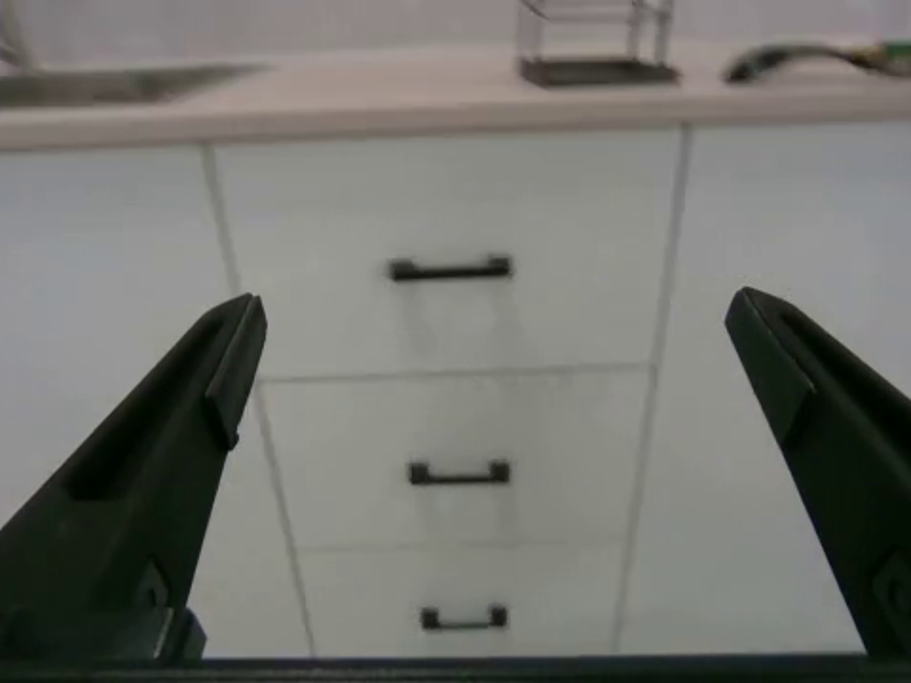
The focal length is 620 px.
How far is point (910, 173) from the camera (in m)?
0.507
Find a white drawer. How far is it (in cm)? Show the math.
Location: (553, 581)
Opposite edges: (307, 606), (614, 599)
Apparent size = √((614 - 307)² + (606 - 599)²) = 307 px
Actual size ≈ 35.6 cm
Depth = focal length · actual size / apparent size = 620 · 35.6 / 307 = 71.9 cm
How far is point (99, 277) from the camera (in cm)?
52.3
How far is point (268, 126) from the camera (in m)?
0.455
